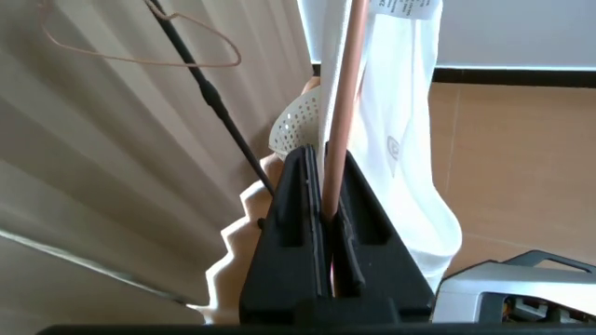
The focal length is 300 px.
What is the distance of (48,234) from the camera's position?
0.626 meters

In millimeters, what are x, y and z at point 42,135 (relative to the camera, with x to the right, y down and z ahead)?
(-499, -64, 590)

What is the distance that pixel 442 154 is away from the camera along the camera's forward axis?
4.272ft

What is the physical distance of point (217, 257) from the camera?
4.027 ft

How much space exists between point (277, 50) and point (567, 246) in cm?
130.9

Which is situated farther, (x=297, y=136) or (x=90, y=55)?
(x=297, y=136)

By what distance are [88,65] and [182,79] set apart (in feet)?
0.885

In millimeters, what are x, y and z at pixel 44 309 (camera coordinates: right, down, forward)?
(-545, 307, 651)

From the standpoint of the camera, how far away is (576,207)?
102.6 centimetres

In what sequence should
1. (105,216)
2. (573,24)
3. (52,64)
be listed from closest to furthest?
(52,64)
(105,216)
(573,24)

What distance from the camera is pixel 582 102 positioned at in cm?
124.8

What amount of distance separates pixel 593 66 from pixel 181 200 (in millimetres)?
1711

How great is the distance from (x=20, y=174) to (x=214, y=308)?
838 mm

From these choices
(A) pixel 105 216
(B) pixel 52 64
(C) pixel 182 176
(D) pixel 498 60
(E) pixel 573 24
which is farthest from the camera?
(D) pixel 498 60

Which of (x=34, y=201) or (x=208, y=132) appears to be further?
(x=208, y=132)

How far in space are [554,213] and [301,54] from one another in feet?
4.254

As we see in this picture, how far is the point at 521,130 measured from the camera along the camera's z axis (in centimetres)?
125.8

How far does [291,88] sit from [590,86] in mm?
1308

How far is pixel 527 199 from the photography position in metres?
1.090

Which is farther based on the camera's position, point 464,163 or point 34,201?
point 464,163

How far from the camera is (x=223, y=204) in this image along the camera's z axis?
120.1 centimetres

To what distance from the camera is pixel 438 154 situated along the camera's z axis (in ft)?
4.309

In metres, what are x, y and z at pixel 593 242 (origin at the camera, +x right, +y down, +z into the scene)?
(0.947, 0.237, 0.955)
